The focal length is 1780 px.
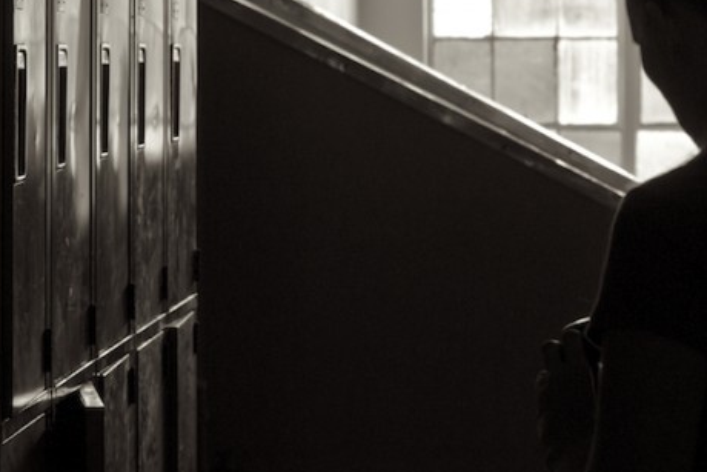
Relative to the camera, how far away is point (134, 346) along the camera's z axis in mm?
3788

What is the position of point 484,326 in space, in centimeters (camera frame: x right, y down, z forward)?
(47, 32, 636)

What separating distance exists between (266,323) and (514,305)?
90 centimetres

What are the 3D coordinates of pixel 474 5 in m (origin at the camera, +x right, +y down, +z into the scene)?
(0.81, -1.54, 11.83)

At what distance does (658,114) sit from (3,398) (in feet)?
30.4

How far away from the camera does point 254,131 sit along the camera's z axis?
6.44m

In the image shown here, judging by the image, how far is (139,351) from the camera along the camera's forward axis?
12.6 ft

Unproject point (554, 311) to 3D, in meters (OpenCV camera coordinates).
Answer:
(0.71, 0.27, 6.33)

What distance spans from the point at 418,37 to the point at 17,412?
898 cm

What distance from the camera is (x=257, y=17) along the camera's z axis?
6435 millimetres

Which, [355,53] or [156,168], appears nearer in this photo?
[156,168]

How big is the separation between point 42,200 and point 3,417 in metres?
0.38

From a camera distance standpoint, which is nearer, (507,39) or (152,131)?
(152,131)

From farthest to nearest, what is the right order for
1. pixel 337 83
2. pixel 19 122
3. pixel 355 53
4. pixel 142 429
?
pixel 355 53 > pixel 337 83 > pixel 142 429 > pixel 19 122

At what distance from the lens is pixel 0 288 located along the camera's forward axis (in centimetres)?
288

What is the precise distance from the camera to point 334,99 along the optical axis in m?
6.36

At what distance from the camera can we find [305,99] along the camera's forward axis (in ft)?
21.0

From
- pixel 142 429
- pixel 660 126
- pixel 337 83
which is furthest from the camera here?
pixel 660 126

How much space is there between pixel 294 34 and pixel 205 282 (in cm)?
96

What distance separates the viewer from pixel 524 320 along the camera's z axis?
6.34 metres

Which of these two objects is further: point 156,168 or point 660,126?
point 660,126

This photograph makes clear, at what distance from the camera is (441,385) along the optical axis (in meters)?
6.41

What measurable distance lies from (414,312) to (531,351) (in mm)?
437
